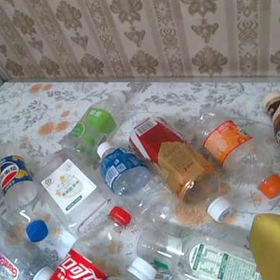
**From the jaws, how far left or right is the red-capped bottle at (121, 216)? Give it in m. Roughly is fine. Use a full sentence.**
I need to move sideways to line up with the red-capped bottle at (121, 216), and the move is 0.02 m right.

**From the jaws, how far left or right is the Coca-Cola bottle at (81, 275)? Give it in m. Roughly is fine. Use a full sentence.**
I need to move sideways to line up with the Coca-Cola bottle at (81, 275), and the move is 0.03 m left.

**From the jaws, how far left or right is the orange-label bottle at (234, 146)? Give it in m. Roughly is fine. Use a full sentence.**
I need to move sideways to line up with the orange-label bottle at (234, 146), and the move is 0.18 m right.

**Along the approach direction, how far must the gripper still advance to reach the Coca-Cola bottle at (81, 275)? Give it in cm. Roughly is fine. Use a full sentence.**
The gripper's remaining advance to be level with the Coca-Cola bottle at (81, 275) is 16 cm.

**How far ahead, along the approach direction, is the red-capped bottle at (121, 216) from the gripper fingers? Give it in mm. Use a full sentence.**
The approach-axis offset between the TCP and the red-capped bottle at (121, 216) is 229 mm.

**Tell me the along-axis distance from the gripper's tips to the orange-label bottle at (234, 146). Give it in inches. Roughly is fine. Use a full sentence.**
The fingertips would draw even with the orange-label bottle at (234, 146) after a forward move of 11 in.

